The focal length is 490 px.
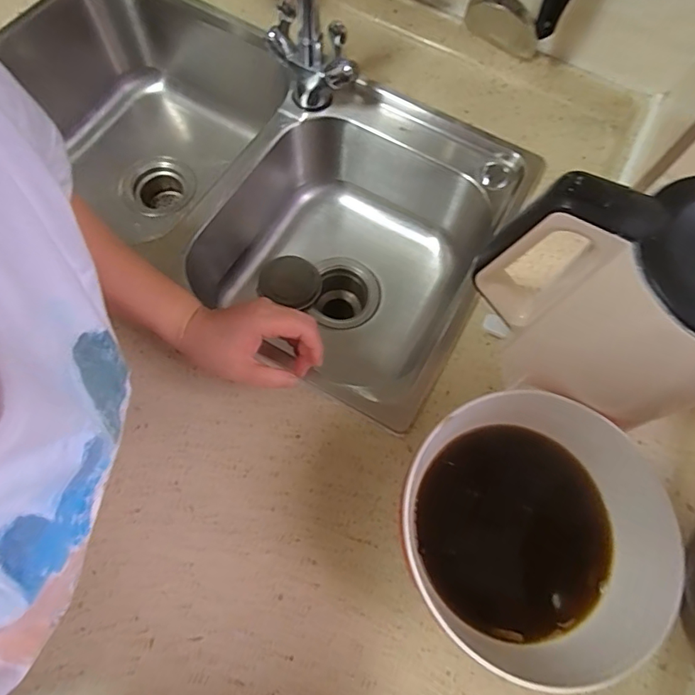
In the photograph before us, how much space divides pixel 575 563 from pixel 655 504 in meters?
0.104

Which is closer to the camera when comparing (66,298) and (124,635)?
(66,298)

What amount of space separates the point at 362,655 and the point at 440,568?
9.3 centimetres

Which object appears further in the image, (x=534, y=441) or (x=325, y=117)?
(x=325, y=117)

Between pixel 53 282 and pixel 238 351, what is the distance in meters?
0.162

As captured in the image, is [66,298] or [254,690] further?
[254,690]

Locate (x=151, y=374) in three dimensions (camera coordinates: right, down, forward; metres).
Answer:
(-0.190, 0.026, 0.480)

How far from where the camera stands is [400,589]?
0.422m

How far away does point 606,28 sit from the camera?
55.9 cm

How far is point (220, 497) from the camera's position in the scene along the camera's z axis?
0.442m

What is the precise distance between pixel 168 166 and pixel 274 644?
2.283 ft

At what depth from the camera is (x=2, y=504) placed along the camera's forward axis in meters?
0.248

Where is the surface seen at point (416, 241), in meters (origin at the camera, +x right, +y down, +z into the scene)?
(0.100, -0.154, 0.703)

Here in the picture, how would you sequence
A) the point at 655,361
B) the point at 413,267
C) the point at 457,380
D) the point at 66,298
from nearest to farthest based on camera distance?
the point at 66,298 < the point at 655,361 < the point at 457,380 < the point at 413,267

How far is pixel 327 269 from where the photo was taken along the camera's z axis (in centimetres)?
71.2

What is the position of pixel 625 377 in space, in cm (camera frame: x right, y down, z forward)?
(20.6, 2.2, 36.1)

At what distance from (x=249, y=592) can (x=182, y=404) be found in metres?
0.177

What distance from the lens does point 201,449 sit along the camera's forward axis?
1.500 feet

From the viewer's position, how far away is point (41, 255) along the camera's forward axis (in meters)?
0.276

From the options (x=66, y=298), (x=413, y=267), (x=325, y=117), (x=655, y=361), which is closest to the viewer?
(x=66, y=298)

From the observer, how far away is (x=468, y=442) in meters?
0.432

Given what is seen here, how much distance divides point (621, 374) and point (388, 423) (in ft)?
0.662

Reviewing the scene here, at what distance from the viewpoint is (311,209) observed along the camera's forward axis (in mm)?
733
